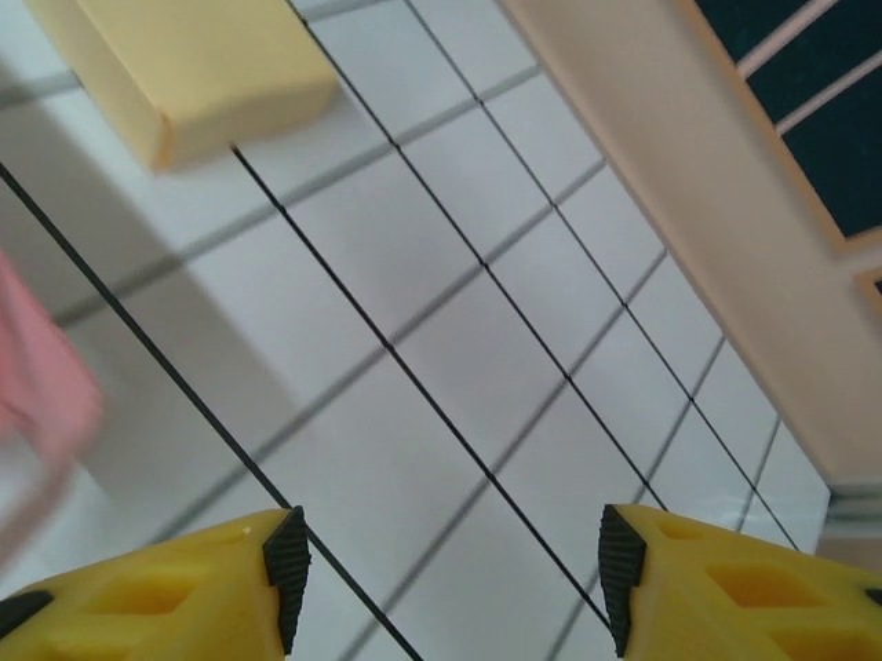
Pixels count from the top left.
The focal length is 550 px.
In the camera on the hand, the flat yellow box at (181, 69) is how much up or down from the gripper center line?
Looks like 72 mm up.
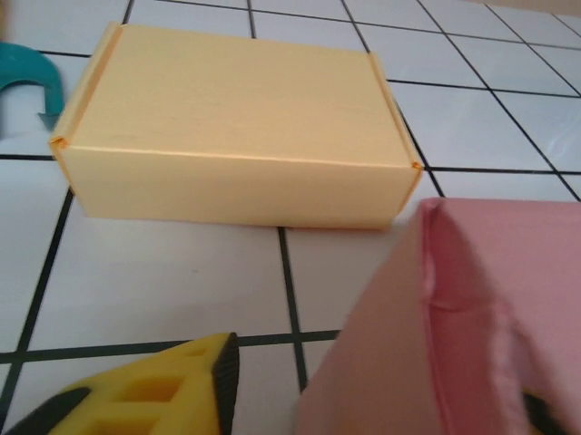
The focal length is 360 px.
In the camera on the hand, the finished yellow box at (236, 136) is how much up or down from the gripper center line?
Looks like 36 mm up.
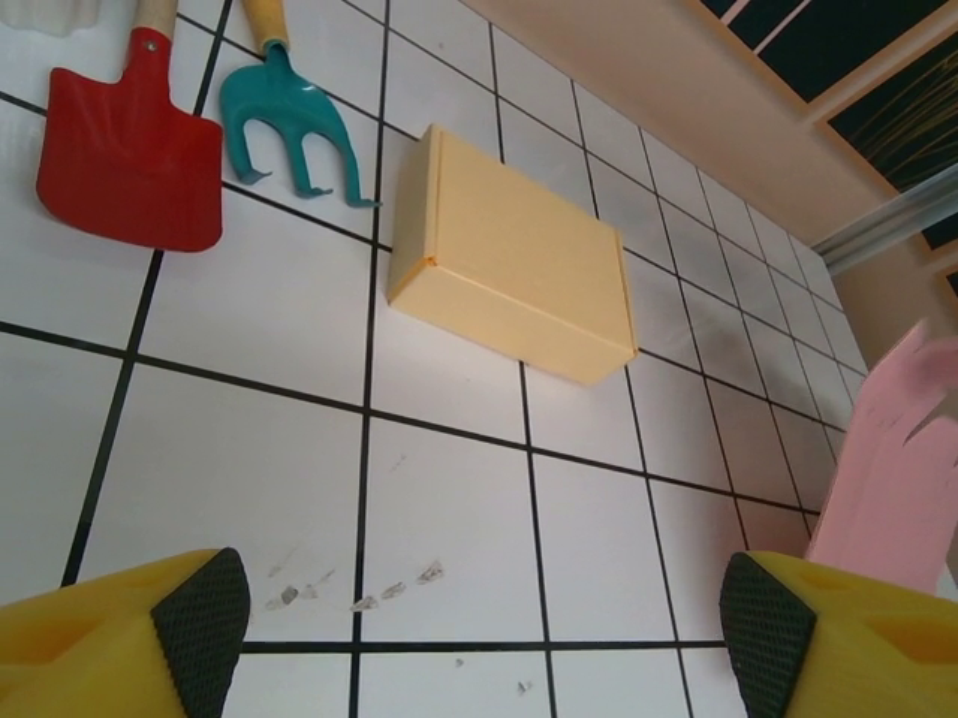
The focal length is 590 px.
In the camera on the hand, the red toy shovel at (127, 150) is how much up or down from the gripper center line?
Looks like 42 mm up.
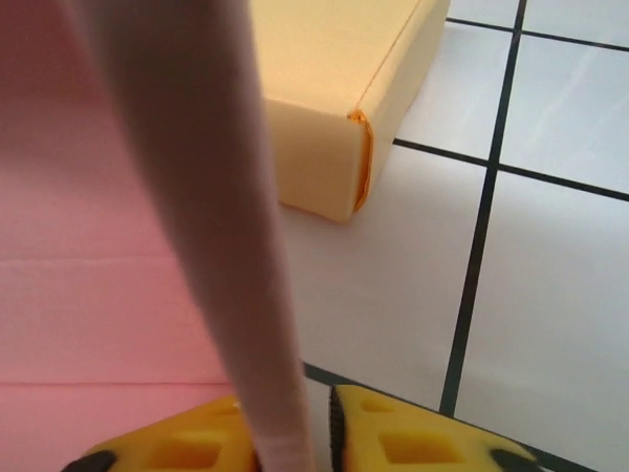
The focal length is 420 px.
In the camera on the hand, the yellow box at (334, 95) is how much up or down from the gripper center line?
Looks like 61 mm up.
